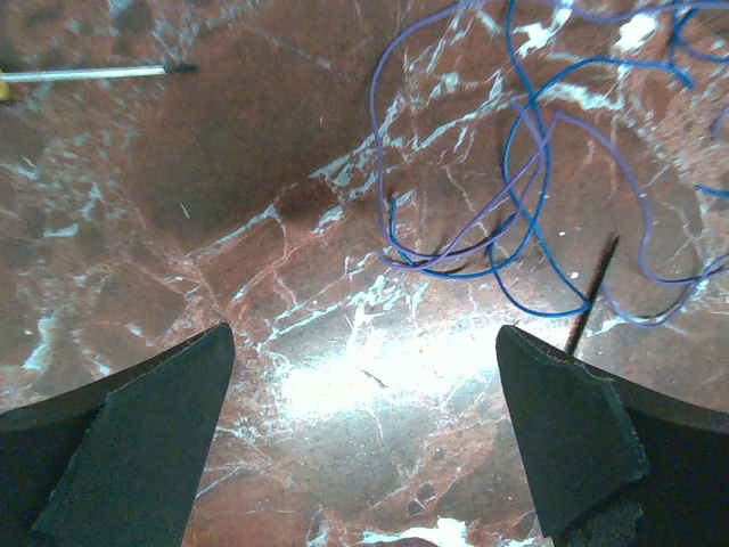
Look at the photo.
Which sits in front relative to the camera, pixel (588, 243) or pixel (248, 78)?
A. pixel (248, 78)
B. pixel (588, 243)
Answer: A. pixel (248, 78)
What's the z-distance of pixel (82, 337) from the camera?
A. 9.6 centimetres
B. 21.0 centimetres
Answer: B. 21.0 centimetres
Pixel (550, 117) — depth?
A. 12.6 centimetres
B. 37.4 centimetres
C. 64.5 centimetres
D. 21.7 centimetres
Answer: D. 21.7 centimetres
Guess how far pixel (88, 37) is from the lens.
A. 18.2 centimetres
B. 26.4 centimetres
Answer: A. 18.2 centimetres
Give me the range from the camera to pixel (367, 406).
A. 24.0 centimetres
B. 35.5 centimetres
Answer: A. 24.0 centimetres
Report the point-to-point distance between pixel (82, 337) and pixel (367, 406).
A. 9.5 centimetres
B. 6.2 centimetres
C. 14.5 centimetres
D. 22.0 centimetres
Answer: C. 14.5 centimetres
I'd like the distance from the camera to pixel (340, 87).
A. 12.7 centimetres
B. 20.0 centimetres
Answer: B. 20.0 centimetres
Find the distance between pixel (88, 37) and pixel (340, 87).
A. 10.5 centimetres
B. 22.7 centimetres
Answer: A. 10.5 centimetres
